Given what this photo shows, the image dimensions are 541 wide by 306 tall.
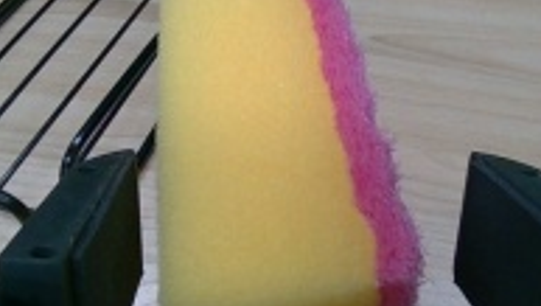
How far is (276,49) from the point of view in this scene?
0.296 feet

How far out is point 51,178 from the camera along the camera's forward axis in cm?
21.9

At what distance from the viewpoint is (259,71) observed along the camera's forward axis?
0.287 feet

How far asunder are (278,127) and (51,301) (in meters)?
0.035

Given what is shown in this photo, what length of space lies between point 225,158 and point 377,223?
2.1cm

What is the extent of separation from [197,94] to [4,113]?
0.608 feet

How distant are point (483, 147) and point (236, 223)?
0.545ft

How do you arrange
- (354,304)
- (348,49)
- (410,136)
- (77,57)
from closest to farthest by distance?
(354,304)
(348,49)
(410,136)
(77,57)

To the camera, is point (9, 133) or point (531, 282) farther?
point (9, 133)

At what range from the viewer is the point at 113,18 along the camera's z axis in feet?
0.921

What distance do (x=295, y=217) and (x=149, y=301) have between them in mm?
126

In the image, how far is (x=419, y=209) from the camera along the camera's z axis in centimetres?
20.2

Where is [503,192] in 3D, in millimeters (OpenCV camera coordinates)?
(33, 6, 89)

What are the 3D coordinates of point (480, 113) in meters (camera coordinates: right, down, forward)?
(0.077, -0.014, 0.228)

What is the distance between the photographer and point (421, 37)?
25.7 cm

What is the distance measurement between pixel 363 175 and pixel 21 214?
11.6cm

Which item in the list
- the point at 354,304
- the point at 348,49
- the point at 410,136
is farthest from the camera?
the point at 410,136

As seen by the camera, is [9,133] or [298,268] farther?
[9,133]

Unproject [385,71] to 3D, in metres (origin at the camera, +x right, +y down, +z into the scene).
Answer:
(0.046, -0.032, 0.246)

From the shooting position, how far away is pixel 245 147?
0.079 meters

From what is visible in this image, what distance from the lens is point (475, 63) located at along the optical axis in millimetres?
246

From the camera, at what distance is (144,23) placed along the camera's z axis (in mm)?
276
